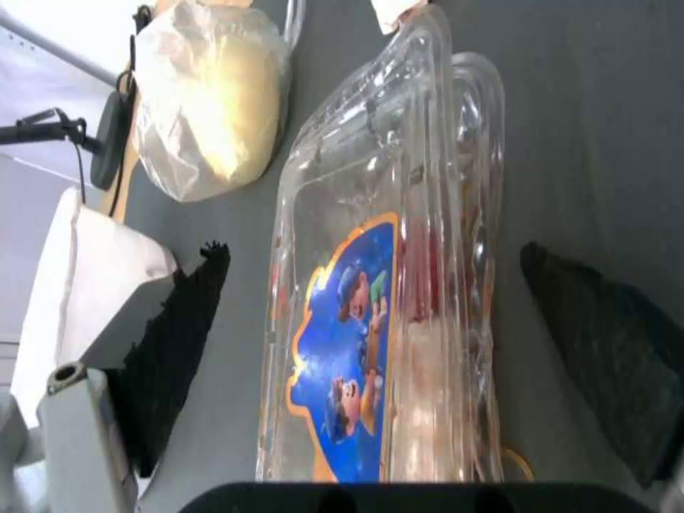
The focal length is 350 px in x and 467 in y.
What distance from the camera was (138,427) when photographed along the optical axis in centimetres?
7.5

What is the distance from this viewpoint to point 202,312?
0.346 feet

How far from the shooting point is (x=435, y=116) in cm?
13.2

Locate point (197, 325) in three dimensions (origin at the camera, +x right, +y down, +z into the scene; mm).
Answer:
(-42, 16, 102)

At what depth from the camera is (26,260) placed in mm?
891

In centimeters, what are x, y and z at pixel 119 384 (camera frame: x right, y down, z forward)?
(-4.6, 2.0, 7.1)

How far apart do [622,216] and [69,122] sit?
2.674 feet

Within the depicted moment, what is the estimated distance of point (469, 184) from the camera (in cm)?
13.8

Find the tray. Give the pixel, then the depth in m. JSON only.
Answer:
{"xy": [370, 285], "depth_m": 0.141}

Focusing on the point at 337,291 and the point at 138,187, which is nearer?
the point at 337,291

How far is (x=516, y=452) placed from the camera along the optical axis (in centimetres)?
11.7

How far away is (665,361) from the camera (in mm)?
71

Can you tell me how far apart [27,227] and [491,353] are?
1194 mm

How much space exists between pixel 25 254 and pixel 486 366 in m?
1.167

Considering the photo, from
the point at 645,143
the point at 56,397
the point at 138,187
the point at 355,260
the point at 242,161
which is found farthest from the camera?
the point at 138,187

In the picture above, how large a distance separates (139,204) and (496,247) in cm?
48.2

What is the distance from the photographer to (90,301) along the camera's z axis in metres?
0.265

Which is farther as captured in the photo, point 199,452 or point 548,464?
point 199,452
